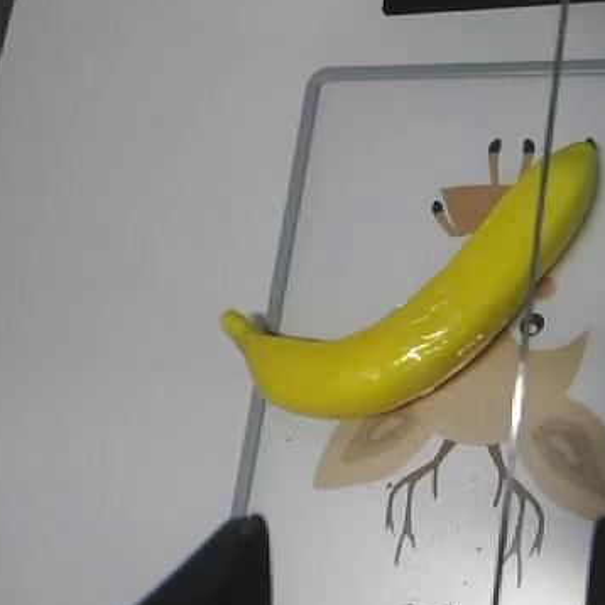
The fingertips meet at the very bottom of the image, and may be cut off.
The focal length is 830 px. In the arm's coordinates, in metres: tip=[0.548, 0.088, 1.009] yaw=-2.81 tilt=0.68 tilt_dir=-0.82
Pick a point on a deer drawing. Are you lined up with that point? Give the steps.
Deer drawing: pixel (570, 453)
Going straight down, the gripper lands at: (598, 578)
Gap right in the image: about -0.008 m
Gap up in the image: about 0.049 m
Image right, in the arm's axes = (cos(yaw), sin(yaw)) = (cos(-2.81), sin(-2.81)) = (-0.946, -0.326)
Image up, in the arm's axes = (-sin(yaw), cos(yaw)) = (0.326, -0.946)
Move = gap right * image right + gap up * image up = -0.008 * (-0.946, -0.326) + 0.049 * (0.326, -0.946) = (0.024, -0.044) m
New position = tip + move = (0.548, 0.088) + (0.024, -0.044) = (0.572, 0.044) m
Distance to move = sqrt(0.024^2 + (-0.044)^2) = 0.050 m
Lined up (within 0.02 m)? 0.050 >= 0.02, so no
